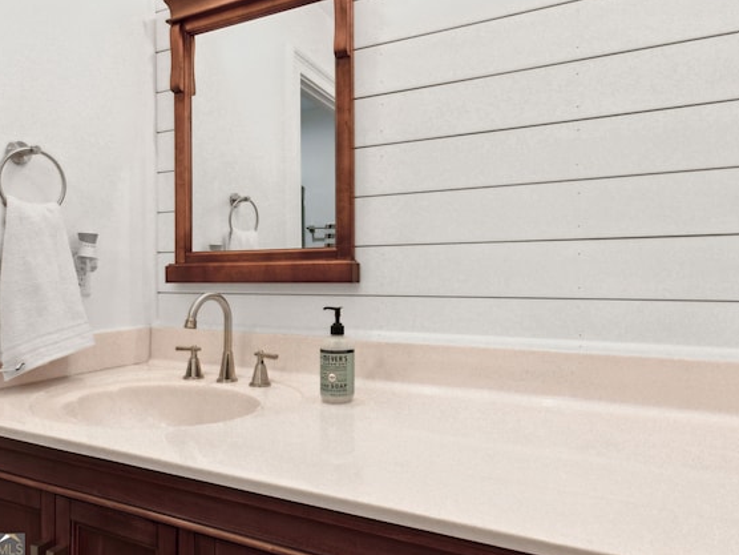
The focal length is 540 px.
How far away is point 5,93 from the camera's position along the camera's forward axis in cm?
117

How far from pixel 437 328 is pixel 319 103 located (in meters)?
0.60

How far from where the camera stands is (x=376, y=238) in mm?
1236

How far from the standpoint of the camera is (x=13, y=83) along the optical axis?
119cm

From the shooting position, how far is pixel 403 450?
30.4 inches

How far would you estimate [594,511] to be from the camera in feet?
1.89

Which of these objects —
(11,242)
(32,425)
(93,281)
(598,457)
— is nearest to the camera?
(598,457)

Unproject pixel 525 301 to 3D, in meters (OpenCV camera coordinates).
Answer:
(0.32, 0.05, 1.10)

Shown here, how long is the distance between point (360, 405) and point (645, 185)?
0.67m

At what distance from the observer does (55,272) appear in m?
1.19

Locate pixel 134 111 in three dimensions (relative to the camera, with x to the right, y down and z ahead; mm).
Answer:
(-647, -458, 1475)

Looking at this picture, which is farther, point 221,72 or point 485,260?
point 221,72

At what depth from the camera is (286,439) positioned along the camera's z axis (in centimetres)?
82

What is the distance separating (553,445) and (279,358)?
717 millimetres

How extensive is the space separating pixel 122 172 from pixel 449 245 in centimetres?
92

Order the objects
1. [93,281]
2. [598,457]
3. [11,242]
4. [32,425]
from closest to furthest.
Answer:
[598,457] < [32,425] < [11,242] < [93,281]

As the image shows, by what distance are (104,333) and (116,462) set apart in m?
0.69

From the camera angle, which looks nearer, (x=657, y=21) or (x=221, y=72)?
(x=657, y=21)

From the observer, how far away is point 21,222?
1.13 m

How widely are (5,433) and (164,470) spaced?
37 cm

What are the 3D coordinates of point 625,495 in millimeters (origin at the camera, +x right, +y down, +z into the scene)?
(294, 250, 618)

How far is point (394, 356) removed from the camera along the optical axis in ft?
3.91

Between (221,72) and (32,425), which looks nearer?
(32,425)
